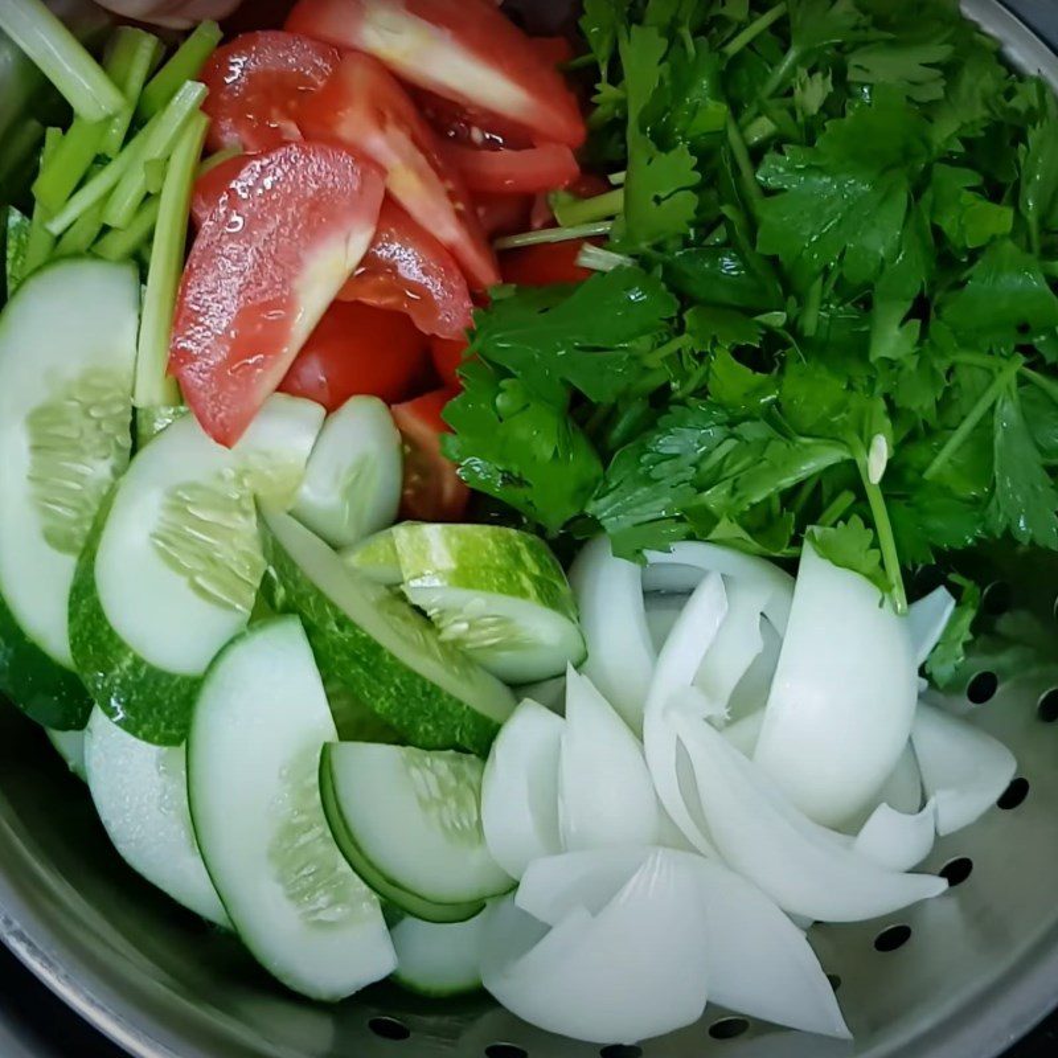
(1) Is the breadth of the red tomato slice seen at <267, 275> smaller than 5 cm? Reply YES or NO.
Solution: YES
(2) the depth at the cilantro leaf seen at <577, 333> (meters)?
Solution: 0.257 m
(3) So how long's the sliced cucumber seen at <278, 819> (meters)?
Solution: 0.057 m
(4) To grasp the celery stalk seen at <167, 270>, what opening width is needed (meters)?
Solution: 0.005 m
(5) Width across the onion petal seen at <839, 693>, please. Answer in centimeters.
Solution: 2.3 cm
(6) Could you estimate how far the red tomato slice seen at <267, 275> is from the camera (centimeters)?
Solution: 26.5 cm
